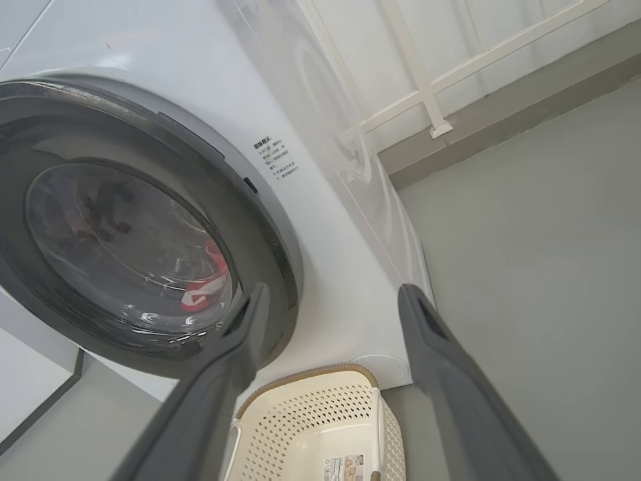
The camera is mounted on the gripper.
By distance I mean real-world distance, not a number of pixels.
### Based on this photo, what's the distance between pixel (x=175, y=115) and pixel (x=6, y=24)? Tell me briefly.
Close to 0.190 m.

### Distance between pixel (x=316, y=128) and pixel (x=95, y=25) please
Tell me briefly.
Roughly 0.247 m.

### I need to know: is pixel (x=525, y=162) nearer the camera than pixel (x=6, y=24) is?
No.

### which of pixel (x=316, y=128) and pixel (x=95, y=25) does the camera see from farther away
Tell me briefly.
Pixel (x=316, y=128).

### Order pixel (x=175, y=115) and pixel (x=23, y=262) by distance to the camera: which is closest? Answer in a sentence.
It's pixel (x=175, y=115).

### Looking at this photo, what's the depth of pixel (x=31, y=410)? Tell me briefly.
Estimated at 1.548 m.

